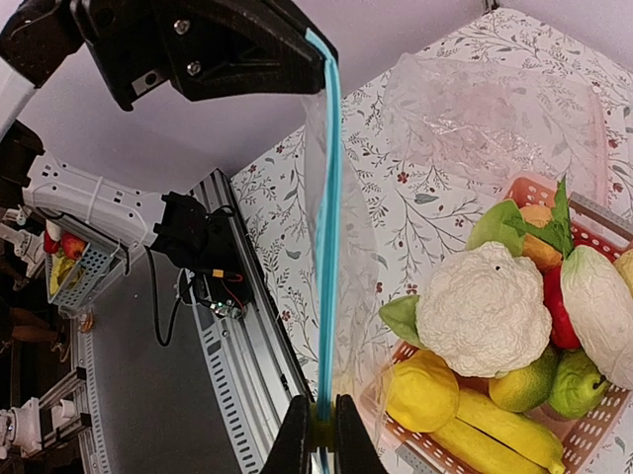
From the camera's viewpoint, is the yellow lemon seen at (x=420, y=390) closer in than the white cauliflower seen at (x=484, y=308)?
no

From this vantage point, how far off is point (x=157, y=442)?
17.3 in

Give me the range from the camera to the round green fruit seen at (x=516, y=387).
9.2 in

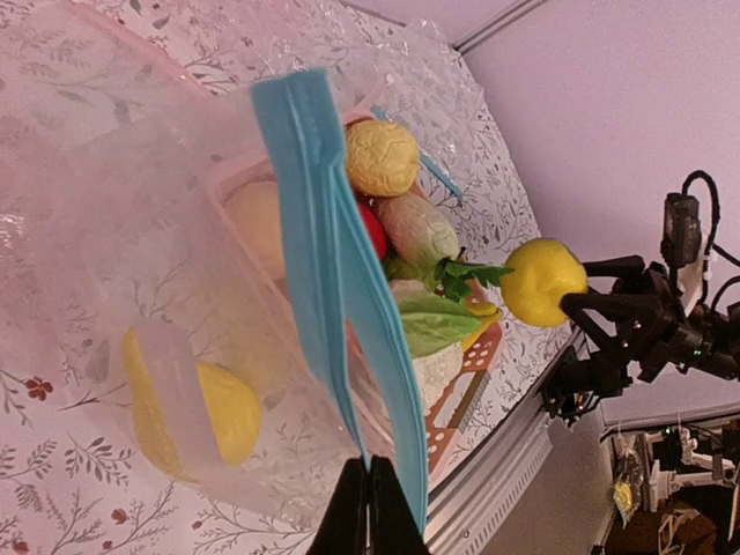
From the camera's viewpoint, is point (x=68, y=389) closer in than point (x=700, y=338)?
yes

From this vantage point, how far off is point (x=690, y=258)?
9.1 in

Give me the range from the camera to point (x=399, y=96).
22.6 in

